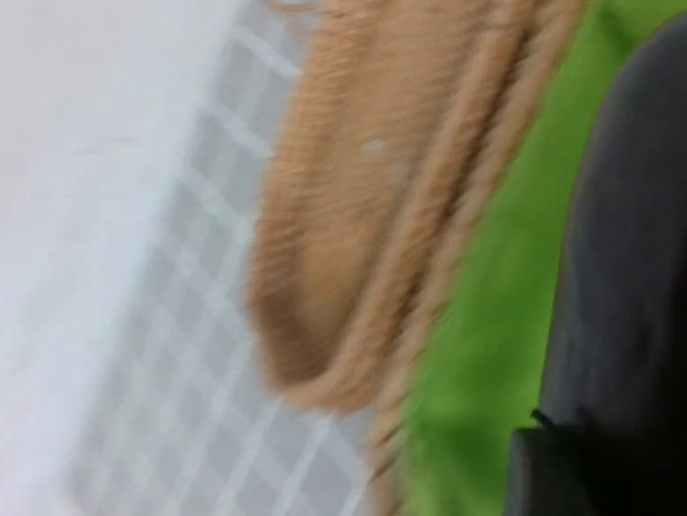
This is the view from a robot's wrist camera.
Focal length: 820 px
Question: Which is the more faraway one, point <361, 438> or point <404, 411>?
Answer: point <361, 438>

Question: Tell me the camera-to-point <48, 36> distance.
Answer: approx. 48.2 centimeters

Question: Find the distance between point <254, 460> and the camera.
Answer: approx. 51.1 centimeters

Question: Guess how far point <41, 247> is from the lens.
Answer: approx. 56.8 centimeters

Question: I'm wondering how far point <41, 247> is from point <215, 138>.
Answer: approx. 14.2 centimeters

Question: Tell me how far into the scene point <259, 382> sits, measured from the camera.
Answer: approx. 51.1 centimeters

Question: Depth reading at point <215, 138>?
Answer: approx. 55.1 centimeters

